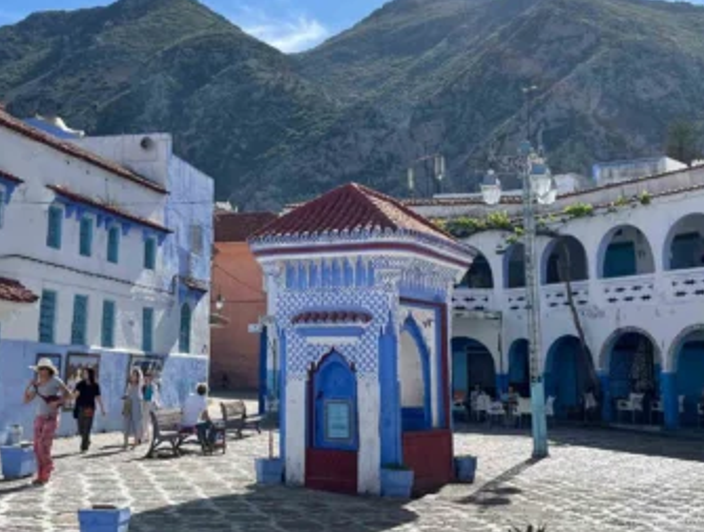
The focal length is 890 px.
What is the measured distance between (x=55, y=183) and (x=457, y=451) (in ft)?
35.4

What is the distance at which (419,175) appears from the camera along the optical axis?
7645 cm

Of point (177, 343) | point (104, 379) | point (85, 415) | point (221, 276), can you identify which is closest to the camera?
point (85, 415)

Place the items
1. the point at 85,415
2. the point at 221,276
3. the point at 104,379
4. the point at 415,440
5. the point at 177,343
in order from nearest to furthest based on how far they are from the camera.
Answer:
the point at 415,440 → the point at 85,415 → the point at 104,379 → the point at 177,343 → the point at 221,276

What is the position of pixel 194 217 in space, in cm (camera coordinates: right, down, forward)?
(-499, -154, 2784)

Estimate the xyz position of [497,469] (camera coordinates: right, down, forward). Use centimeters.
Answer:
(249, 352, 1608)

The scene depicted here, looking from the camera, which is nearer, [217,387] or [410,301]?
[410,301]

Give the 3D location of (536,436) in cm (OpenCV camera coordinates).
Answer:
(364, 335, 1840)

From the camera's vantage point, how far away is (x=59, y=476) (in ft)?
46.0

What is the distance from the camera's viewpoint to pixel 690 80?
257ft

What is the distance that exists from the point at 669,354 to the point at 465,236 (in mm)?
7511

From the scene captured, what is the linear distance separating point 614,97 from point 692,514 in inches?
2781

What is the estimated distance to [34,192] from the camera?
19458 millimetres

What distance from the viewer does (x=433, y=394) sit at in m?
14.2

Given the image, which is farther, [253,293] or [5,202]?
[253,293]

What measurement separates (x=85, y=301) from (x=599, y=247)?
14.8m

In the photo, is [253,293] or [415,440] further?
[253,293]

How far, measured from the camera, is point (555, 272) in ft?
95.1

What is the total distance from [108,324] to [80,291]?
1.72 meters

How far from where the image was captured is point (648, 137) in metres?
74.8

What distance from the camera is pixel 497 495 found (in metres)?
13.1

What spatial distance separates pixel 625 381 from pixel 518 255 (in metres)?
4.99

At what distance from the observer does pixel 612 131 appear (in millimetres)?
75178
